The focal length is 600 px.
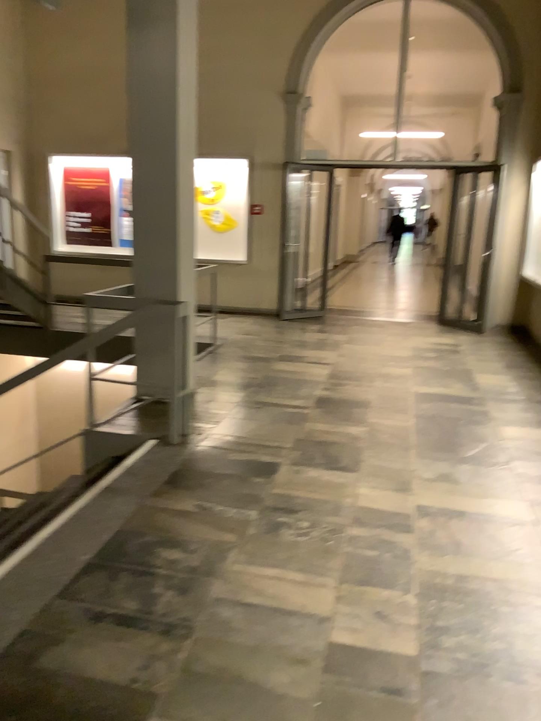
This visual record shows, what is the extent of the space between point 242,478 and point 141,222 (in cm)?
210

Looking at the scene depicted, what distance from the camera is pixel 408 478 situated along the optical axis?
343 centimetres

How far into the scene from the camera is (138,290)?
4.39 metres

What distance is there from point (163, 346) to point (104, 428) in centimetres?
70

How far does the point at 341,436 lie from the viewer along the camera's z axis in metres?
4.05

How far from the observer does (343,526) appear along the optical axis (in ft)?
9.43

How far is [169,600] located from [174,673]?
38cm

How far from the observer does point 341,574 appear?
249cm

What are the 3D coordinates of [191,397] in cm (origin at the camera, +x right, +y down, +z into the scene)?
(-63, 30, 470)

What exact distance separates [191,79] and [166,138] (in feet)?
1.48

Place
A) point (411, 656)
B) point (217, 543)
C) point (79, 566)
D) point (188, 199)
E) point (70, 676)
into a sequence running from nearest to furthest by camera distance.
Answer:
point (70, 676), point (411, 656), point (79, 566), point (217, 543), point (188, 199)

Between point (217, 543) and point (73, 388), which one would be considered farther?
point (73, 388)

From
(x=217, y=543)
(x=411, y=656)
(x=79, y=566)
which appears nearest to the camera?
(x=411, y=656)

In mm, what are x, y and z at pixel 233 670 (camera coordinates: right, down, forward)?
(-123, 1012, 1941)

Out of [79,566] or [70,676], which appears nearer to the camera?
[70,676]

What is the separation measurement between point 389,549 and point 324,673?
0.85 metres

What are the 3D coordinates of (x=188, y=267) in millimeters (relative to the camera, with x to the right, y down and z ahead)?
(-634, -695, 4578)

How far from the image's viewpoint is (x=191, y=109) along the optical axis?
434 centimetres

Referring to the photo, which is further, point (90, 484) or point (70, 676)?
point (90, 484)

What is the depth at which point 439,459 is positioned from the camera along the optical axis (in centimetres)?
373

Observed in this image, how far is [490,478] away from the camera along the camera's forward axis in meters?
3.47

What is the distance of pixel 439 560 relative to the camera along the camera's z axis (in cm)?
262

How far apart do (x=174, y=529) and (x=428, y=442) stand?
6.35ft
